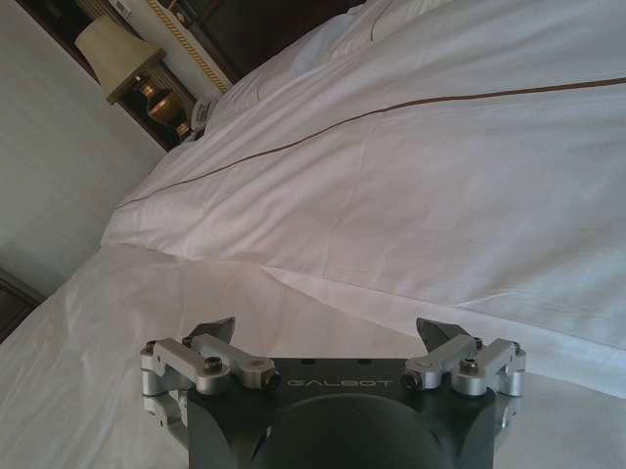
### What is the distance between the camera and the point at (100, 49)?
Depth: 196.0 centimeters.

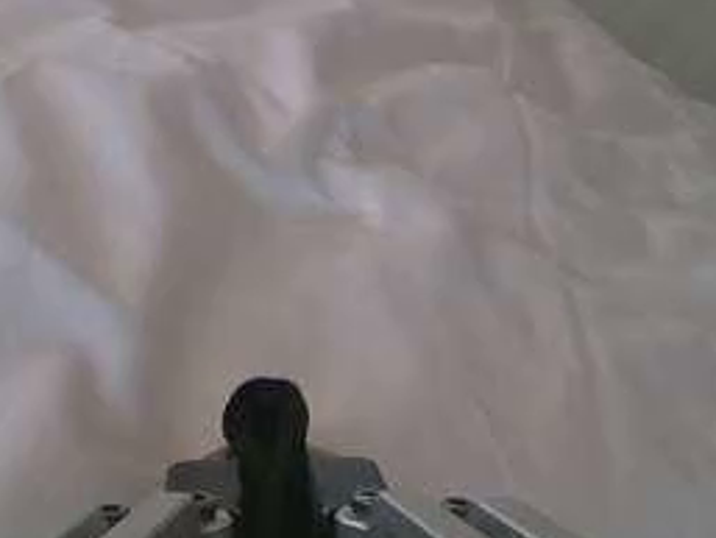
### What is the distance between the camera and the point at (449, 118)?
Depth: 53.9 centimeters.

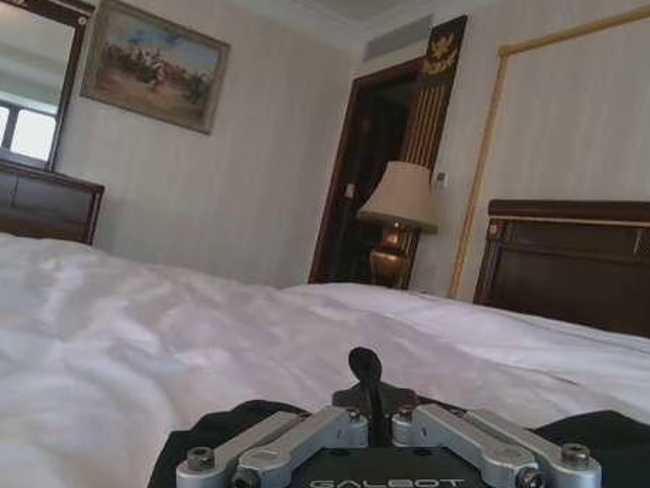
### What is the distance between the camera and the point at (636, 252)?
Depth: 195.7 centimeters.

